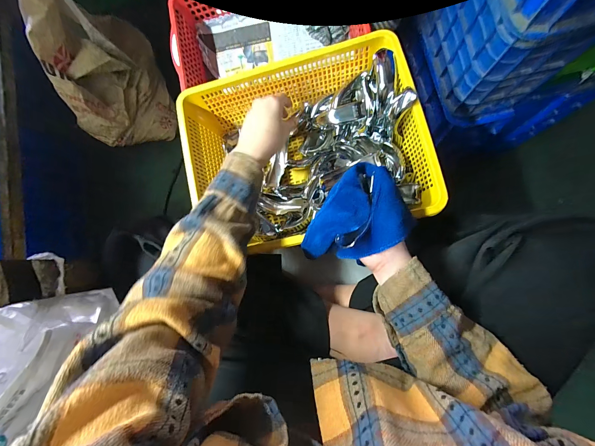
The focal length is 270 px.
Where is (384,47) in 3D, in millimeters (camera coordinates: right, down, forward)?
(140, -283, 438)

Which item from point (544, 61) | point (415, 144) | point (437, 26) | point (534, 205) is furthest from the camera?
point (534, 205)

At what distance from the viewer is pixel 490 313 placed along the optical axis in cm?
36.2

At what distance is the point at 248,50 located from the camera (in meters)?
0.609

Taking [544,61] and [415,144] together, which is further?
[544,61]

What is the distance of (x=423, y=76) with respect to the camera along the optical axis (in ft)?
2.537

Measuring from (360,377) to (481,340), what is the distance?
0.153 metres

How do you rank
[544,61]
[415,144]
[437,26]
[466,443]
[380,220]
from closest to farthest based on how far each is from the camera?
1. [466,443]
2. [380,220]
3. [415,144]
4. [544,61]
5. [437,26]

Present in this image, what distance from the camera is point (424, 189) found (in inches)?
17.19

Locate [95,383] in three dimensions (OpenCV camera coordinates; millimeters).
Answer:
(-151, 120, 202)

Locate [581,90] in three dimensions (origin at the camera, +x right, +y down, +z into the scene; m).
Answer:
(0.659, -0.308, 0.630)

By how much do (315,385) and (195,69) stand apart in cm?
63.3

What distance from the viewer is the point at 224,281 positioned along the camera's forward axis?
1.114 feet

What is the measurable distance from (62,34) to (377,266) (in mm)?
1233

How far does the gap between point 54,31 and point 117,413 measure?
1193mm

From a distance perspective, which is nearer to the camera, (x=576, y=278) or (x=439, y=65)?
(x=576, y=278)

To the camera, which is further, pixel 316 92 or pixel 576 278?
pixel 316 92

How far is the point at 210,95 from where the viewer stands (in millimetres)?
489

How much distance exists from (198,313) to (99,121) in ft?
3.389

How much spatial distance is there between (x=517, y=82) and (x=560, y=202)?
67.3 cm

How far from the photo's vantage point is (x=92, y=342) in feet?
0.835

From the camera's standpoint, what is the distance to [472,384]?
0.292m

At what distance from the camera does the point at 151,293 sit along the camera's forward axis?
312 millimetres
